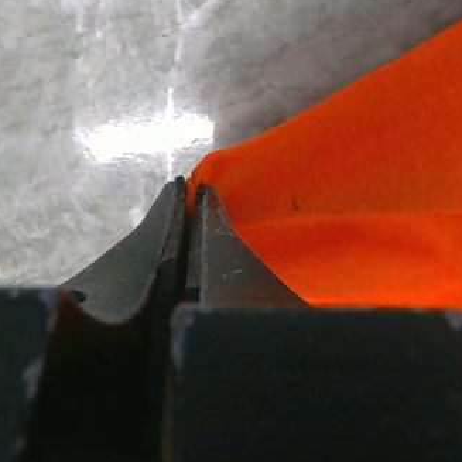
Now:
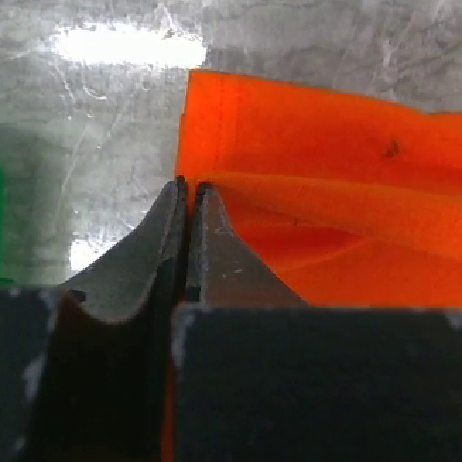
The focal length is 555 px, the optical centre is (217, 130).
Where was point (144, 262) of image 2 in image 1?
on the gripper
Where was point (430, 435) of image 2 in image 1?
on the gripper
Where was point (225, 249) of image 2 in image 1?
on the gripper
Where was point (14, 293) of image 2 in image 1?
on the gripper
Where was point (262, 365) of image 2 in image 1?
on the gripper
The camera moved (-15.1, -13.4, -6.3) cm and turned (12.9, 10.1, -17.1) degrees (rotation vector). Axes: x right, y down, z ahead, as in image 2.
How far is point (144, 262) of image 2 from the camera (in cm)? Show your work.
Match in image 1: it moves with the camera, so can't triangulate
Estimated depth ≈ 9.1 cm
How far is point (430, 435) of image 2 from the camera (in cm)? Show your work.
Match in image 1: it moves with the camera, so can't triangulate
Estimated depth ≈ 2.9 cm
